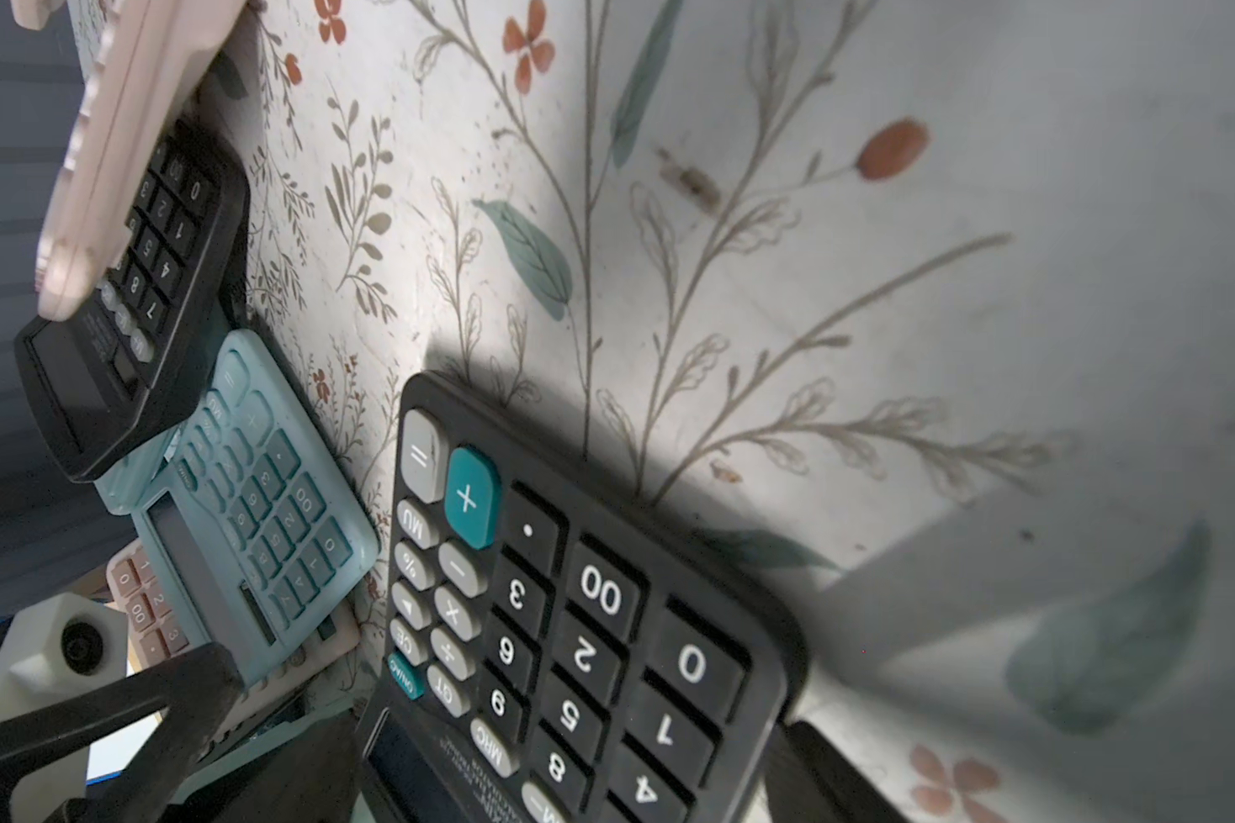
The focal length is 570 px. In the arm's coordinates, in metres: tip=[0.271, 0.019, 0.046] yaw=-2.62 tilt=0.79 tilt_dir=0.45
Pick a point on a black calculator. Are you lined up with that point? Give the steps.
Black calculator: at (571, 657)
Going straight down, the gripper lands at: (659, 665)
Gap right in the image ~ -0.021 m
Gap up in the image ~ -0.010 m
Image right, in the arm's axes = (cos(yaw), sin(yaw)) = (cos(-2.62), sin(-2.62)) = (-0.867, -0.498)
Image up, in the arm's axes = (-sin(yaw), cos(yaw)) = (0.498, -0.867)
Move = gap right * image right + gap up * image up = -0.021 * (-0.867, -0.498) + (-0.010) * (0.498, -0.867) = (0.013, 0.019) m
Target = tip + move = (0.271, 0.019) + (0.013, 0.019) = (0.284, 0.038) m
Length of the move = sqrt(0.013**2 + 0.019**2) = 0.023 m
Lined up (within 0.02 m)? 0.023 >= 0.02, so no
